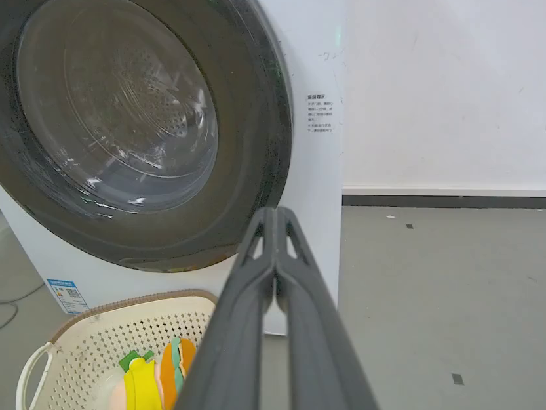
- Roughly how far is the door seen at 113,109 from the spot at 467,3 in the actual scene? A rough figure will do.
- around 78 centimeters
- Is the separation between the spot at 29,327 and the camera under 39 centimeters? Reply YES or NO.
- NO
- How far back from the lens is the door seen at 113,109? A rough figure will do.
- around 48 centimeters
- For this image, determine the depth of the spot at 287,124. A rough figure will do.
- around 35 centimeters
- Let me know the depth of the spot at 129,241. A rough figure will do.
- around 50 centimeters
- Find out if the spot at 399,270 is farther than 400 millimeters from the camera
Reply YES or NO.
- YES
